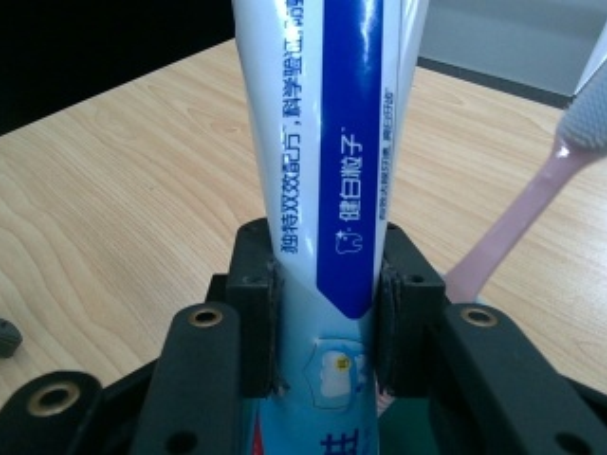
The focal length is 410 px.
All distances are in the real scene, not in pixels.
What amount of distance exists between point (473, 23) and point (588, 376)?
150.7 cm

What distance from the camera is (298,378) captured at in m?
0.080

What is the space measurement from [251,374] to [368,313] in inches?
0.98

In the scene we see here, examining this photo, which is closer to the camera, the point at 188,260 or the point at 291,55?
the point at 291,55

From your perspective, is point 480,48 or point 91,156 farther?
point 480,48

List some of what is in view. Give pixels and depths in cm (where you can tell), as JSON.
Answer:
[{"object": "toothbrush", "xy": [600, 114]}, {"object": "toothpaste tube", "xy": [325, 143], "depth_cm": 7.2}]

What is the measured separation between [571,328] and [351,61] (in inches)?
8.14

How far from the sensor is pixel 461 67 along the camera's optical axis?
1517mm

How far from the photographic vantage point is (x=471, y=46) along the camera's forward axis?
146.0 centimetres

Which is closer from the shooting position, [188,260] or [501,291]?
[501,291]

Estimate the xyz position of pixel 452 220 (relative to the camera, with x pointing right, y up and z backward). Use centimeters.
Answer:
(9.5, 0.4, -26.9)

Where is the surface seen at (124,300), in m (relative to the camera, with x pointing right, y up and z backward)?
(-0.103, -0.042, -0.231)

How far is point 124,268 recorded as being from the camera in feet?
0.815

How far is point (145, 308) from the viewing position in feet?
0.746

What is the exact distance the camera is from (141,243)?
10.33 inches

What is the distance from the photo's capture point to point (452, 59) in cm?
152.1

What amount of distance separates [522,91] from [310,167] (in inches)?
63.27

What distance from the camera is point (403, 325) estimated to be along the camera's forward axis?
0.075 metres
